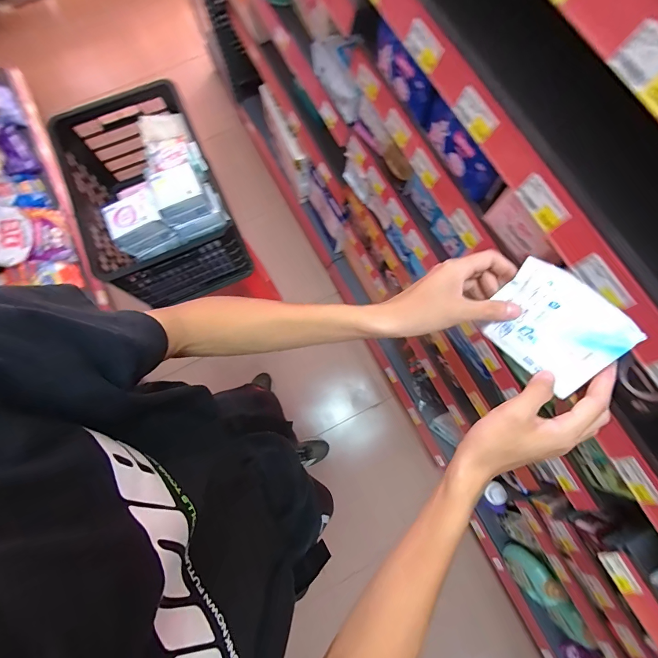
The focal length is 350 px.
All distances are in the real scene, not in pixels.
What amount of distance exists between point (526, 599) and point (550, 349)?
1.308 meters

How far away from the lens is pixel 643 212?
1.607 ft

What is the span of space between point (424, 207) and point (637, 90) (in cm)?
43.1

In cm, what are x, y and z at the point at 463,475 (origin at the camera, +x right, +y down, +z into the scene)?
(12.1, 13.2, 31.1)

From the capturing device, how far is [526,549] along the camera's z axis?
3.483 ft

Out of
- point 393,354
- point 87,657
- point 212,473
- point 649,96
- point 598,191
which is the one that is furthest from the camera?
point 393,354

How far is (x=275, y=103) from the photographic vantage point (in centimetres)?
135.1

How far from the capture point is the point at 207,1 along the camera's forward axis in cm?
140.7

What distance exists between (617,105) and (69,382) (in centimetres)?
69.4

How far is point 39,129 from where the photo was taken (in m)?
1.734

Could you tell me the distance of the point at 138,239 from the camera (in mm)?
776

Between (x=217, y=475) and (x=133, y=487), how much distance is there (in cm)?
12.4

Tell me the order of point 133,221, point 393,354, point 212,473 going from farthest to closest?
point 393,354, point 133,221, point 212,473

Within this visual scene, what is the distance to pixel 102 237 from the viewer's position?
3.112ft

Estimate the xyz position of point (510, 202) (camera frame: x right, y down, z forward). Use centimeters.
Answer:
(24.0, -16.6, 46.4)

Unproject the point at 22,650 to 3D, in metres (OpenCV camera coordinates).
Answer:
(-0.132, 0.139, 0.148)

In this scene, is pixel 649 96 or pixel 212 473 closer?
pixel 649 96

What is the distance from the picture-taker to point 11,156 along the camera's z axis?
5.200ft

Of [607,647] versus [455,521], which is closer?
[455,521]

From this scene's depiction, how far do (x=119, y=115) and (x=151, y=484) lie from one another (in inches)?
43.88

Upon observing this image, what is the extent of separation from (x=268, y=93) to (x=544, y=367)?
4.751 ft

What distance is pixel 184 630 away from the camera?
0.225m

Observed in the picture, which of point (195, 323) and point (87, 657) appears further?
point (195, 323)
